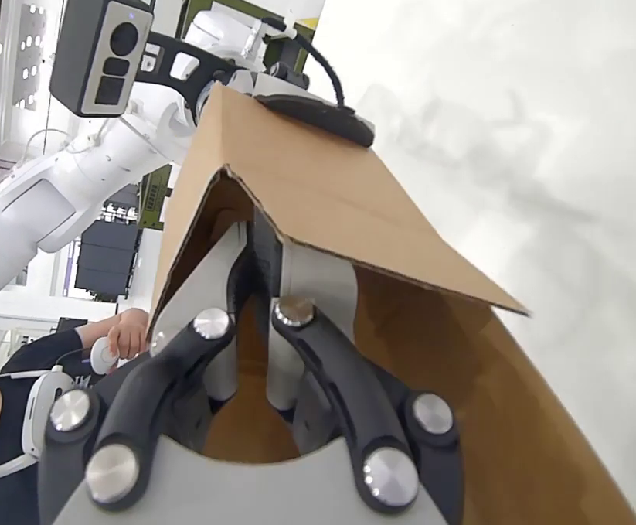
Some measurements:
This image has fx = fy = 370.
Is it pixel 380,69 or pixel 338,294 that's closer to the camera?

Pixel 338,294.

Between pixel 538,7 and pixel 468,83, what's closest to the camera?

Pixel 538,7.

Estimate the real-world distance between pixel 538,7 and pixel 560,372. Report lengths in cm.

Roughly 25.0 centimetres.

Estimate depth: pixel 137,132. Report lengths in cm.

Roughly 33.4 centimetres.

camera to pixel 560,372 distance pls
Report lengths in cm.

Roughly 24.0 centimetres.

